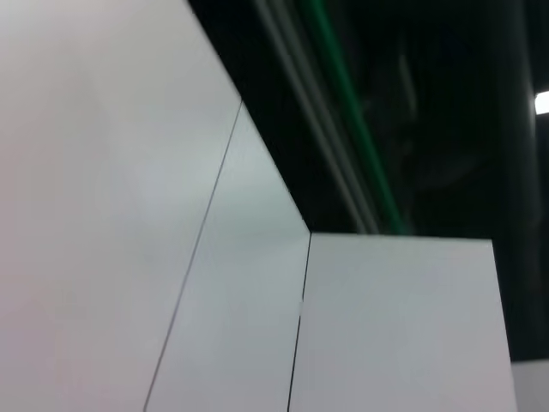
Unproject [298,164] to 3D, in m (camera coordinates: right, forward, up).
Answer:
(0.174, 3.002, 0.254)

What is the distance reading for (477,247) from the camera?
1129 millimetres

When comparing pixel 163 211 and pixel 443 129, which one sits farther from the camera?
pixel 443 129

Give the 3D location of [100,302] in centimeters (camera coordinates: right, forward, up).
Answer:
(-16.6, 52.0, -9.3)

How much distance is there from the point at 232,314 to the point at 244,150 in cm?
31.8

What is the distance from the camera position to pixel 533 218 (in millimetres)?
3280

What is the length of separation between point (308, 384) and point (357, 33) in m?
2.438

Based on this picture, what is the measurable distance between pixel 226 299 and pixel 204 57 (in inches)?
15.81

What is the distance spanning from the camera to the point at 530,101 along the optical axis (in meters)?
2.879

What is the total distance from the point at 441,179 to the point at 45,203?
10.674 feet

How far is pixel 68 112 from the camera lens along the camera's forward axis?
0.543m

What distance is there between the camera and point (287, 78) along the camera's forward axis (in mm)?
2662

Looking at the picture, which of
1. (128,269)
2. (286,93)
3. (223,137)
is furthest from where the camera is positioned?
(286,93)

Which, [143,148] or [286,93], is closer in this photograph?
[143,148]

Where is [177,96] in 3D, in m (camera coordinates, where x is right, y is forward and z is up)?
(-0.132, 0.756, 0.162)

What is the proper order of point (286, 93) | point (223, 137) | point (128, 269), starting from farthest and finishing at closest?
point (286, 93) > point (223, 137) > point (128, 269)

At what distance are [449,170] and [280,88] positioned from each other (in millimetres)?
1338

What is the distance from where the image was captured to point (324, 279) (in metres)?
1.104

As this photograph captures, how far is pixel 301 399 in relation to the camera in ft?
3.030

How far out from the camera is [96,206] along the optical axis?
54.6 cm

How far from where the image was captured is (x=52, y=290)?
46.9cm

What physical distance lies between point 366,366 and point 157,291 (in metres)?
0.507

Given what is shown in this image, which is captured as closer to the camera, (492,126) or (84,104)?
(84,104)
